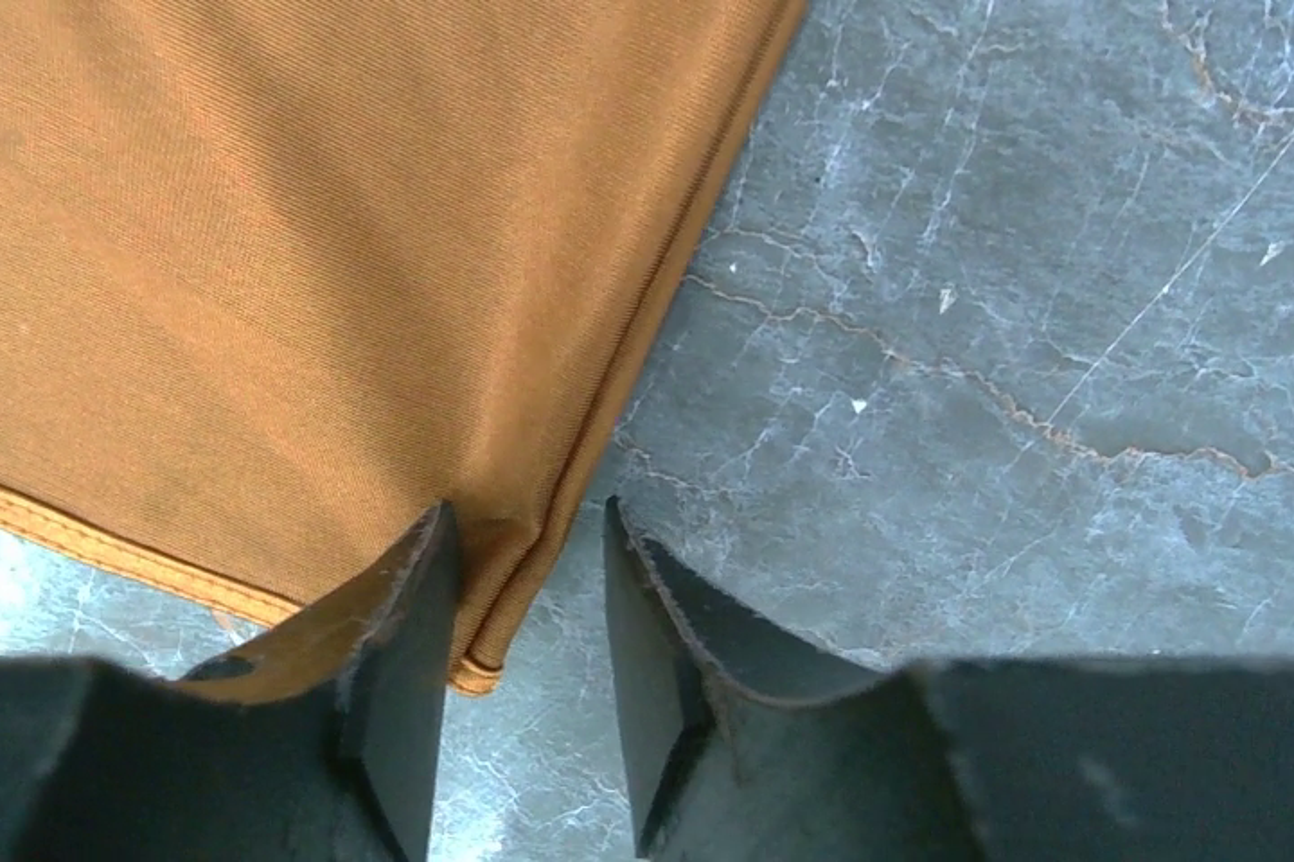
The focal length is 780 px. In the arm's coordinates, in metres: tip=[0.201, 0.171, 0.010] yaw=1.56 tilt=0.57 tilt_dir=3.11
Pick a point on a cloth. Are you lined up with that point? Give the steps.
Cloth: at (232, 255)
Going straight down, the gripper lands at: (530, 517)
Error right in the image: about -0.054 m
Error up in the image: about 0.049 m
Image right, in the arm's axes = (cos(yaw), sin(yaw)) = (cos(1.56), sin(1.56)) = (0.011, 1.000)
Image up, in the arm's axes = (-sin(yaw), cos(yaw)) = (-1.000, 0.011)
Move = error right * image right + error up * image up = -0.054 * (0.011, 1.000) + 0.049 * (-1.000, 0.011) = (-0.050, -0.053) m
New position = tip + move = (0.201, 0.171) + (-0.050, -0.053) = (0.151, 0.118) m
Length of the move = sqrt((-0.050)^2 + (-0.053)^2) = 0.073 m
Lined up (within 0.02 m)? 0.073 >= 0.02, so no
